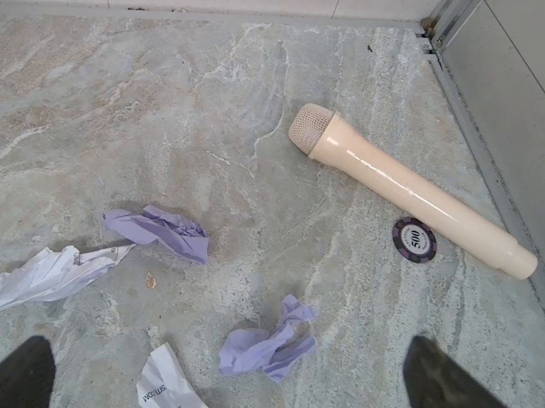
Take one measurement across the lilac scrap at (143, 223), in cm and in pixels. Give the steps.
Physical size ≈ 8.7 cm
Endpoints: (105, 212), (208, 244)
Size in the image = √((208 - 105)² + (244 - 212)²) = 108 px
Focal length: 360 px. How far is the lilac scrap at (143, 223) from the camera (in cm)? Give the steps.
Distance from the camera = focal length · physical size / size in the image = 360 · 8.7 / 108 = 29.0 cm
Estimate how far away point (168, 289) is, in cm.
29.4
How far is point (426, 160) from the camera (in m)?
0.38
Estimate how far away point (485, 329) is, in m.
0.30
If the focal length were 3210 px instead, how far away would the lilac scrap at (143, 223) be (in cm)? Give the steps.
Distance from the camera = focal length · physical size / size in the image = 3210 · 8.7 / 108 = 258.6 cm
